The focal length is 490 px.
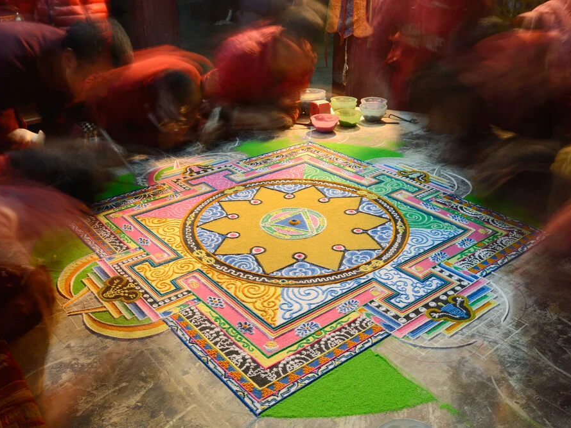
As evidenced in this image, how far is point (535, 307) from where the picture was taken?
7.78ft

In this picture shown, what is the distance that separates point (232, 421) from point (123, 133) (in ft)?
10.5

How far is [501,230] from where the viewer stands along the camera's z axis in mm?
3075

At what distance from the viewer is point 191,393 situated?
192cm

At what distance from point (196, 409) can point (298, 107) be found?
3857 millimetres

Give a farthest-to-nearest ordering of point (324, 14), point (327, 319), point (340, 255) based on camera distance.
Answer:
point (324, 14), point (340, 255), point (327, 319)

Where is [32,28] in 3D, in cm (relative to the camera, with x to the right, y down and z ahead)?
(-161, -118, 311)

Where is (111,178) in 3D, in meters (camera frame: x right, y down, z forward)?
(-1.36, -0.28, 3.82)

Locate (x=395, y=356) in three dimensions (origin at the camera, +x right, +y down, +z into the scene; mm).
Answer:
(473, 610, 2093)

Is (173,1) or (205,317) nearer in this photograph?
(205,317)

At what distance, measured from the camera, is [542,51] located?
3948 millimetres

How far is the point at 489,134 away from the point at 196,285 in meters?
3.19

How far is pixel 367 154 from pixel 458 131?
0.95 meters

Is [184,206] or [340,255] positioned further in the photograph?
[184,206]

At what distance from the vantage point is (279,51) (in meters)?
4.77

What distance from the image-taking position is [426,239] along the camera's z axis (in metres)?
2.99

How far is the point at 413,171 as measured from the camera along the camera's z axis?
3957mm

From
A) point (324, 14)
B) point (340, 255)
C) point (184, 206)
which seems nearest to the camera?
point (340, 255)

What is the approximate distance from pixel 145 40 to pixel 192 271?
4.43m

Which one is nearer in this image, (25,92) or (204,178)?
(25,92)

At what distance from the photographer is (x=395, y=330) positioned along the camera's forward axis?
224 cm

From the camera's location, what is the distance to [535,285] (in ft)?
8.31

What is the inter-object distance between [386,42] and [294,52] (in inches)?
46.7
